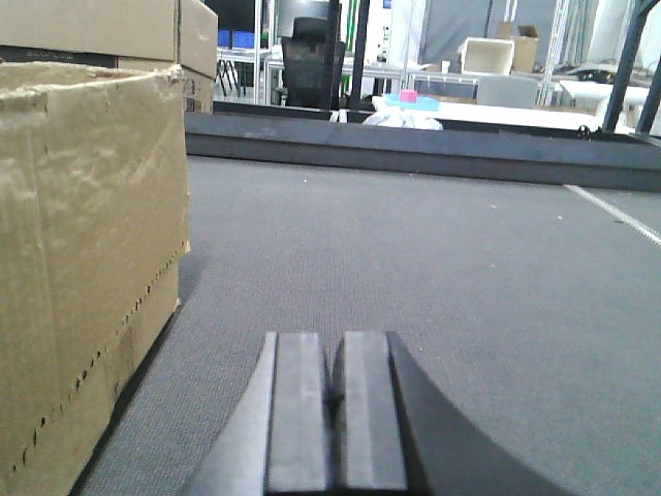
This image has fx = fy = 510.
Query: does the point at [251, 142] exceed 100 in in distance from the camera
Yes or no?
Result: No.
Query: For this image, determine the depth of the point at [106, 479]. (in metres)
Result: About 0.261 m.
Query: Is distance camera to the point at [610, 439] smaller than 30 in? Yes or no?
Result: Yes.
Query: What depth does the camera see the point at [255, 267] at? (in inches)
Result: About 21.4 in.
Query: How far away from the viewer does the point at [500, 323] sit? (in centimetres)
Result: About 46.9 cm.
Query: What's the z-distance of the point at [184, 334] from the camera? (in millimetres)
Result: About 404 mm.
